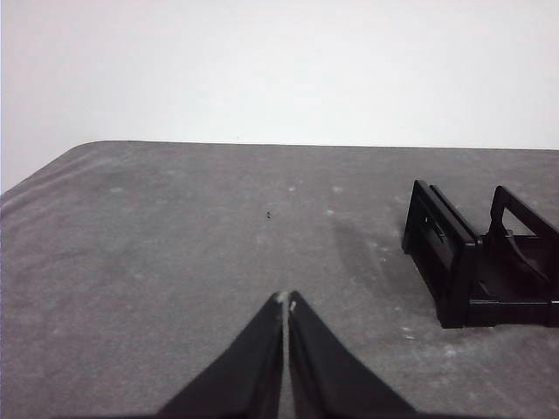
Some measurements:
How much extra depth does the surface at (x=24, y=229) have over the surface at (x=507, y=397)?
Around 18.0cm
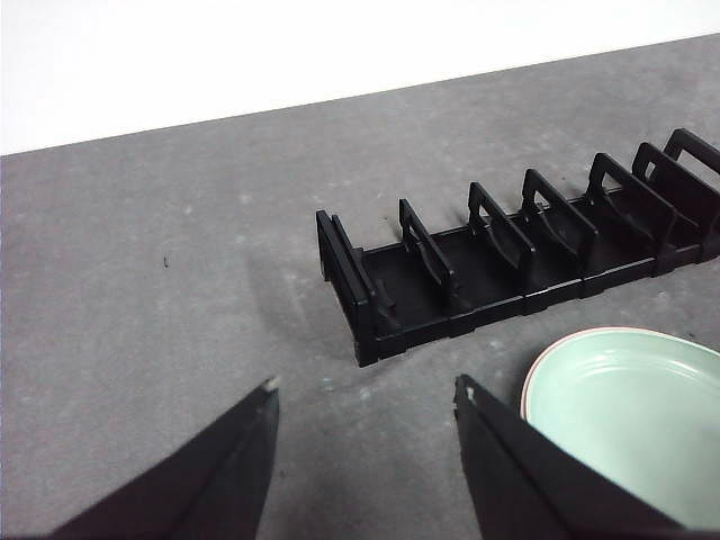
How much extra depth does the surface at (x=605, y=93) have over the surface at (x=84, y=287)?
Around 26.0cm
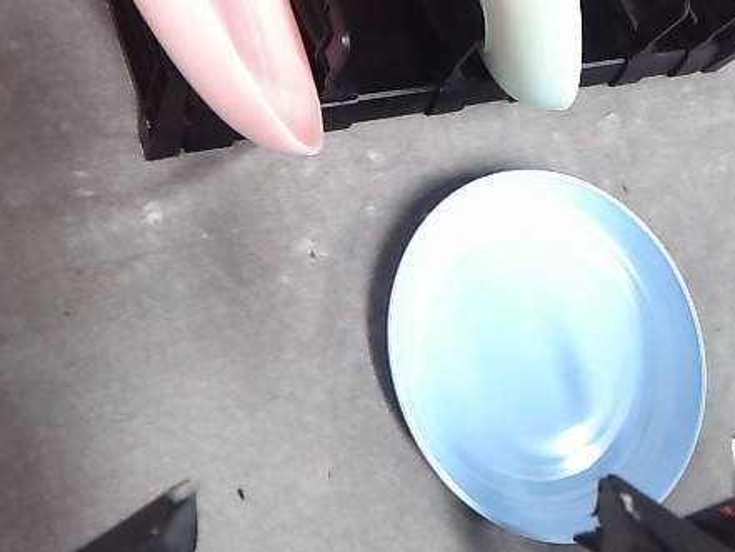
How much extra depth does the surface at (x=595, y=284) have over the surface at (x=210, y=414)?
Around 10.0cm
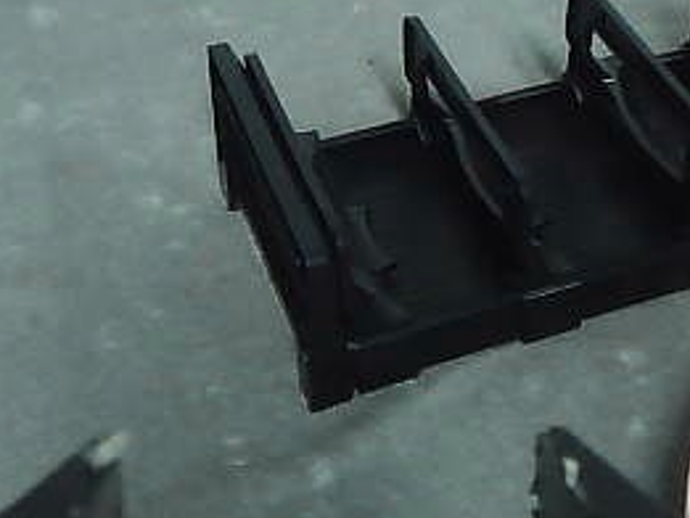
How much extra depth does the surface at (x=582, y=157) have over the surface at (x=477, y=469)?
Around 8.4cm
